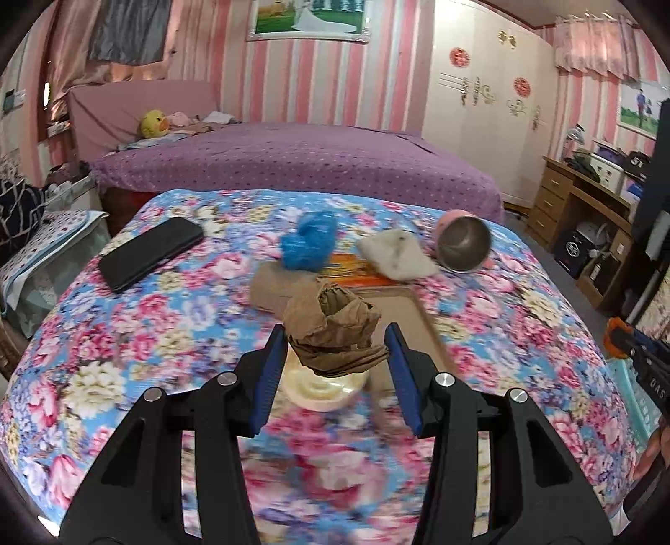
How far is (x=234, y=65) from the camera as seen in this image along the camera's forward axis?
6.841 feet

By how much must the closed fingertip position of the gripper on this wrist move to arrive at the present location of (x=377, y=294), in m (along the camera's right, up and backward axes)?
(0.044, 0.007, -0.131)

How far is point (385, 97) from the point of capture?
92.24 inches

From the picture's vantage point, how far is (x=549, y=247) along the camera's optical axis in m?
1.605

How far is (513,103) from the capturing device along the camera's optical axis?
1707 mm

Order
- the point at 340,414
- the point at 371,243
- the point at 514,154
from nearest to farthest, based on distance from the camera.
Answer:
the point at 340,414 → the point at 371,243 → the point at 514,154

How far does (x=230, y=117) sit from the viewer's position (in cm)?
230.4

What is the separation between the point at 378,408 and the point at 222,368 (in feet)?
0.396

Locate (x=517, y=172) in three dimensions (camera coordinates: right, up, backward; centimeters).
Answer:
(193.3, 100.2, -209.6)

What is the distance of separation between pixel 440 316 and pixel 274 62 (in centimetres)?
303.0

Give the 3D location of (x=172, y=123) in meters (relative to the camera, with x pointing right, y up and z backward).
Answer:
(-1.271, 1.128, -1.502)

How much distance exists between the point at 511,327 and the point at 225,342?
29.3 centimetres

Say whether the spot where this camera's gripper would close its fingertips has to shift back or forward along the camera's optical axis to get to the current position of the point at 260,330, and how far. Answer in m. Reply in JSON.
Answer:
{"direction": "forward", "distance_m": 0.083}

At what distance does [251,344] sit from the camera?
201 millimetres

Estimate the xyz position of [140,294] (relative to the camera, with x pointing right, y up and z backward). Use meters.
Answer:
(-0.208, -0.029, -0.221)

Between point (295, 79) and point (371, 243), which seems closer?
point (371, 243)

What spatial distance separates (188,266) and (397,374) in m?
0.268

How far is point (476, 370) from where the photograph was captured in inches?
7.46

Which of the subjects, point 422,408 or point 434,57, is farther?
point 434,57

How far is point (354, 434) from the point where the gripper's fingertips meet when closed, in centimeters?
7.9

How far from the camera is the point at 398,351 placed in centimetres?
9.8

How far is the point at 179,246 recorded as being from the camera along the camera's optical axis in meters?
0.284

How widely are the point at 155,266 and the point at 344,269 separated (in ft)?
0.749

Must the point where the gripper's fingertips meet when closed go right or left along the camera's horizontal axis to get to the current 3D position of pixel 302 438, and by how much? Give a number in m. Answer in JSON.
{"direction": "left", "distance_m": 0.020}

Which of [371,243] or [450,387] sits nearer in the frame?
[450,387]

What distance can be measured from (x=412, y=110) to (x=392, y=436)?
9.390ft

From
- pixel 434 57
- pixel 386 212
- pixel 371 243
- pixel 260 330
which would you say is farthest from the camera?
pixel 434 57
